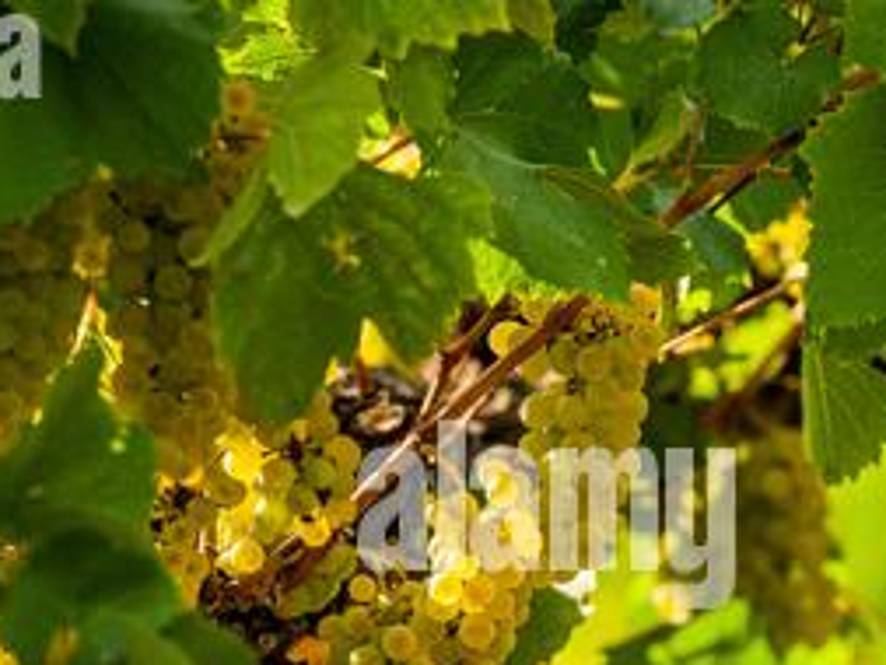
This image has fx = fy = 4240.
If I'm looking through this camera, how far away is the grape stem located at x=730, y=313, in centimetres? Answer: 166.6 cm
